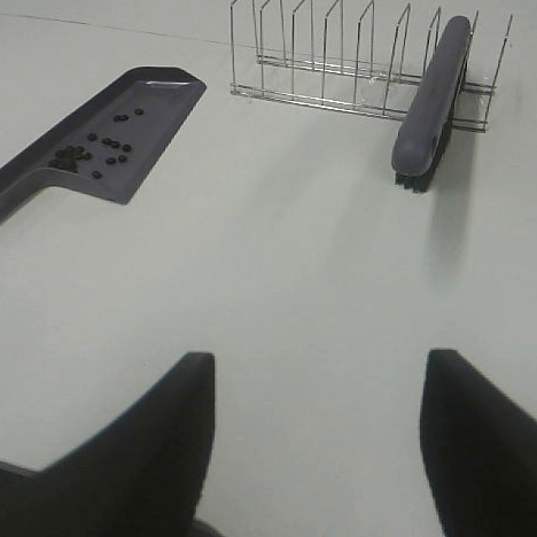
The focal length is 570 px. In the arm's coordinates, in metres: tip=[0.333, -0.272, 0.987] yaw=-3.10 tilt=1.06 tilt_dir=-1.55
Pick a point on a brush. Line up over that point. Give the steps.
Brush: at (430, 95)
Where the gripper would land: below the image
Gap right in the image: about 0.102 m
Gap up in the image: about 0.326 m
Image right, in the arm's axes = (cos(yaw), sin(yaw)) = (cos(-3.10), sin(-3.10)) = (-0.999, -0.042)
Image up, in the arm's axes = (-sin(yaw), cos(yaw)) = (0.042, -0.999)
Move = gap right * image right + gap up * image up = 0.102 * (-0.999, -0.042) + 0.326 * (0.042, -0.999) = (-0.088, -0.330) m
Goal = tip + move = (0.333, -0.272) + (-0.088, -0.330) = (0.245, -0.602) m
Distance to move = sqrt((-0.088)^2 + (-0.330)^2) = 0.342 m
Already lined up (within 0.02 m)? 0.342 >= 0.02, so no
